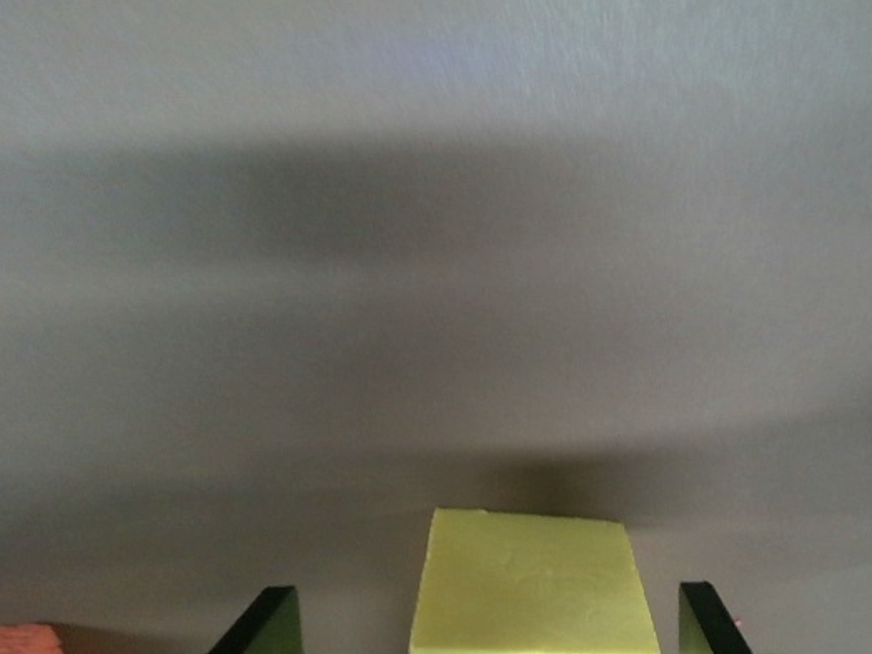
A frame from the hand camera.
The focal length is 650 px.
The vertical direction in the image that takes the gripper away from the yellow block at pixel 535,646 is up.
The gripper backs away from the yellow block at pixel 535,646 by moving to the left.
